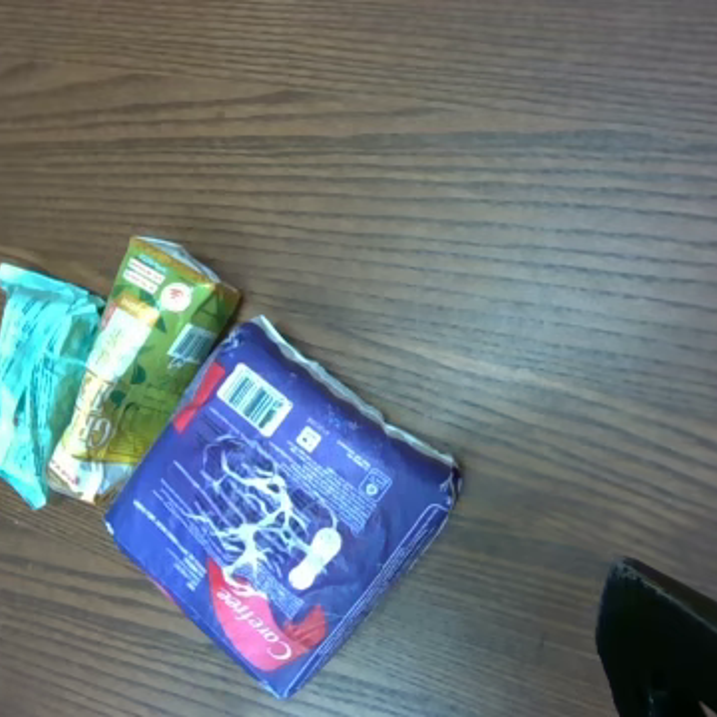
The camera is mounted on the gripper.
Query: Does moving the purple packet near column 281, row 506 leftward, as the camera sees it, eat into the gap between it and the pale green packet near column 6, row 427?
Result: Yes.
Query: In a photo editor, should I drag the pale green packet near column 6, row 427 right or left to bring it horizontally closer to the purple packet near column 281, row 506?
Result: Right.
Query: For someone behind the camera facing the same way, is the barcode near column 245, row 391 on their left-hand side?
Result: Yes.
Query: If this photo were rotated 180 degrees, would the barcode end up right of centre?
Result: Yes.
